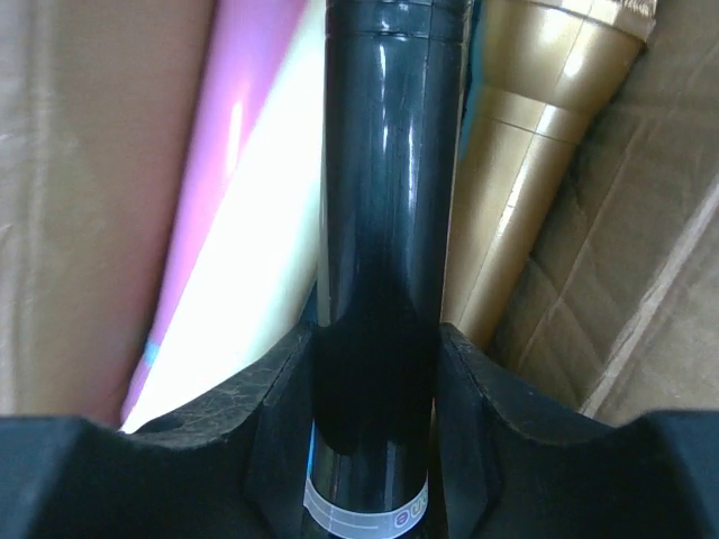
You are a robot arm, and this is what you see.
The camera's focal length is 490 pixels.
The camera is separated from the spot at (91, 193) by 5.2 inches.
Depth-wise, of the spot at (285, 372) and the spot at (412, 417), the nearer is the spot at (285, 372).
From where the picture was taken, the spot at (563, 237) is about 5.7 inches away.
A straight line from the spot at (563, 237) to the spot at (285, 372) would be 3.7 inches long.
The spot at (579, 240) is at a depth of 5.4 inches.
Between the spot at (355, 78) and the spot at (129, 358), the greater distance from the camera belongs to the spot at (129, 358).
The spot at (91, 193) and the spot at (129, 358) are 2.9 inches apart.
